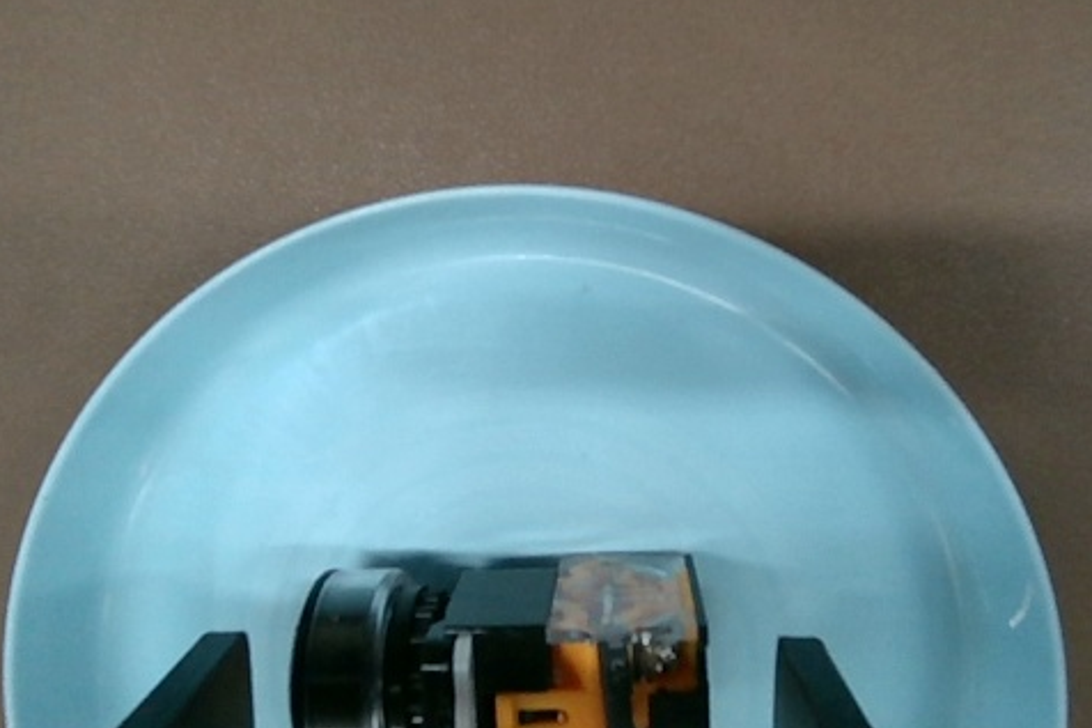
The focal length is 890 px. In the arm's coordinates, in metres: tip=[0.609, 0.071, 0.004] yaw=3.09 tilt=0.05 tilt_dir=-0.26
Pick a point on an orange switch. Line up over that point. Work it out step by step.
Orange switch: at (515, 710)
Spot straight below the gripper: (513, 686)
Offset right in the image ~ 0.004 m
Offset up in the image ~ 0.009 m (as if seen from straight overhead; perspective puts the point's pixel below the landing spot)
Image right, in the arm's axes = (cos(yaw), sin(yaw)) = (cos(3.09), sin(3.09)) = (-0.999, 0.052)
Image up, in the arm's axes = (-sin(yaw), cos(yaw)) = (-0.052, -0.999)
Move = offset right * image right + offset up * image up = 0.004 * (-0.999, 0.052) + 0.009 * (-0.052, -0.999) = (-0.004, -0.009) m
Goal = tip + move = (0.609, 0.071) + (-0.004, -0.009) = (0.605, 0.062) m
Length of the move = sqrt((-0.004)**2 + (-0.009)**2) = 0.010 m
Lined up before the move (within 0.02 m)? 0.010 < 0.02, so yes
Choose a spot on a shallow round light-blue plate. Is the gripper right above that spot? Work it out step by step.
Shallow round light-blue plate: at (515, 364)
Spot straight below the gripper: (513, 686)
Offset right in the image ~ 0.002 m
Offset up in the image ~ 0.060 m
Image right, in the arm's axes = (cos(yaw), sin(yaw)) = (cos(3.09), sin(3.09)) = (-0.999, 0.052)
Image up, in the arm's axes = (-sin(yaw), cos(yaw)) = (-0.052, -0.999)
Move = offset right * image right + offset up * image up = 0.002 * (-0.999, 0.052) + 0.060 * (-0.052, -0.999) = (-0.005, -0.060) m
Goal = tip + move = (0.609, 0.071) + (-0.005, -0.060) = (0.604, 0.011) m
Length of the move = sqrt((-0.005)**2 + (-0.060)**2) = 0.060 m
Lined up (within 0.02 m)? 0.060 >= 0.02, so no
